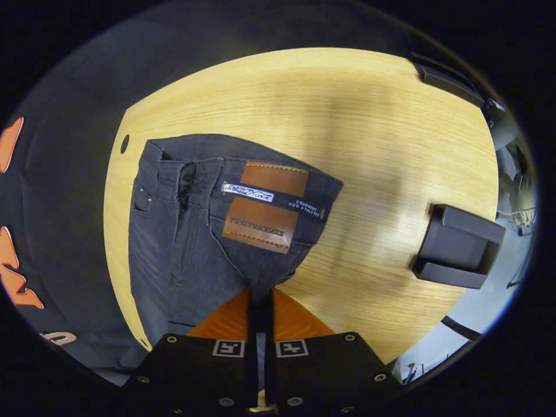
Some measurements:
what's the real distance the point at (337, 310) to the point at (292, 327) Somewhere around 0.066 metres.
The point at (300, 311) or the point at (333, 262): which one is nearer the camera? Closer: the point at (300, 311)
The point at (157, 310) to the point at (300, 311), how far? I'd say 0.280 metres.
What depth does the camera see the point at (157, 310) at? Roughly 0.218 metres.
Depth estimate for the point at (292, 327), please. The camera is 0.076 metres from the point at (292, 327).
